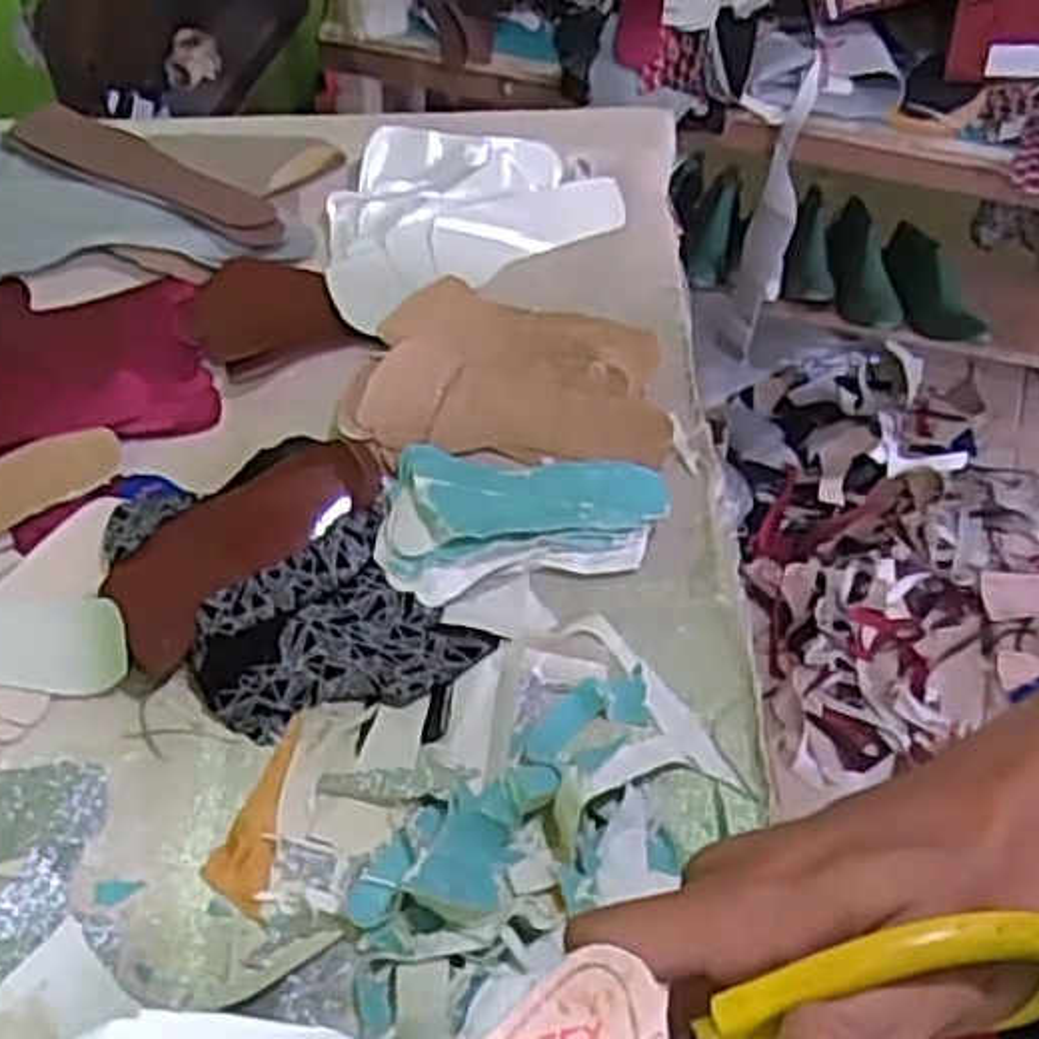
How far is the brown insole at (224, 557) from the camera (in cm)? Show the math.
Opposite edges: (128, 652), (366, 446)
Actual span ≈ 20.3 cm
Span in pixels = sqrt((366 - 128)^2 + (652 - 446)^2) = 315 px
Focal length ≈ 1200 px
Distance = focal length * actual span / span in pixels = 1200 * 20.3 / 315 = 77.3 cm
